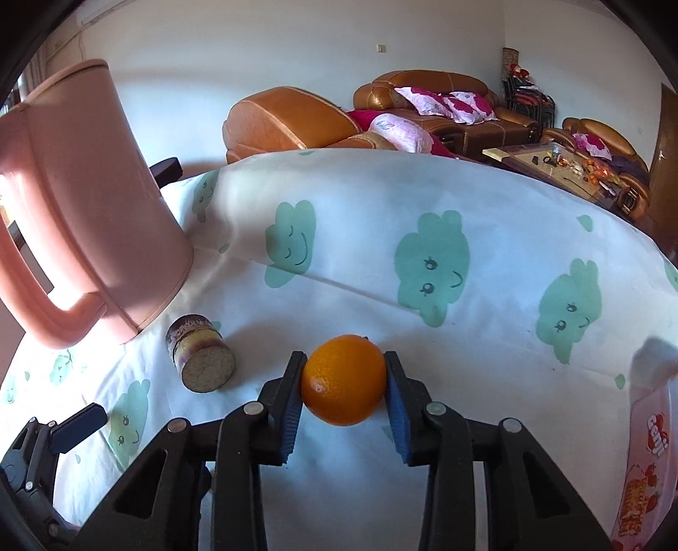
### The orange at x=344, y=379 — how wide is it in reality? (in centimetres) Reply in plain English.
A grasp on the orange at x=344, y=379 requires a jaw opening of about 3.4 centimetres.

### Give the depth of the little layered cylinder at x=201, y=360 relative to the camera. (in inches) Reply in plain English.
In camera coordinates, the little layered cylinder at x=201, y=360 has a depth of 4.5 inches.

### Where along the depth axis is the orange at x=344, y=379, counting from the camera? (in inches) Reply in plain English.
The distance from the camera to the orange at x=344, y=379 is 3.7 inches.

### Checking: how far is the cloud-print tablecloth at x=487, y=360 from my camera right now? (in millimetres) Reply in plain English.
In this image, the depth of the cloud-print tablecloth at x=487, y=360 is roughly 121 millimetres.

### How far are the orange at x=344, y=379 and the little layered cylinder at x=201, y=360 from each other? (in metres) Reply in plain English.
The 3D distance between the orange at x=344, y=379 and the little layered cylinder at x=201, y=360 comes to 0.075 metres.

